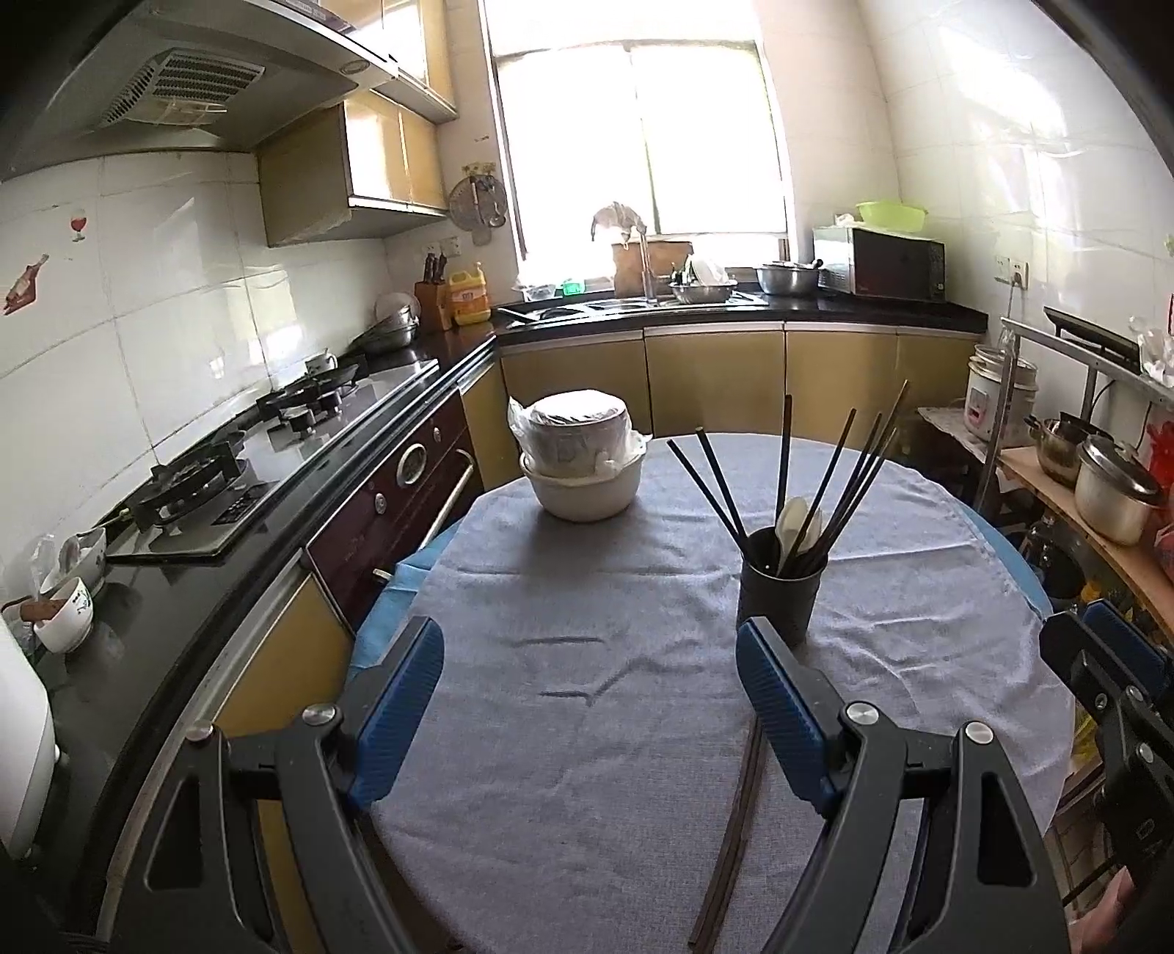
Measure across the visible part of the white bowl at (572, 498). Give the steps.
Physical span ≈ 14.6 cm
Opposite edges: (533, 489), (638, 484)
Apparent span = sqrt((638 - 533)^2 + (489 - 484)^2) = 105 px
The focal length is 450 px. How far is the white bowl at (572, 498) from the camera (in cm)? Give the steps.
Depth = focal length * physical span / apparent span = 450 * 14.6 / 105 = 62.6 cm
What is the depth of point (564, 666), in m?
0.425
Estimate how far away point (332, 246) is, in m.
1.200
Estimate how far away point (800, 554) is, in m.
0.380
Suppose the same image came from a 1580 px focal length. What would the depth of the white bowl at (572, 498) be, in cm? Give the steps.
Depth = focal length * physical span / apparent span = 1580 * 14.6 / 105 = 219.7 cm
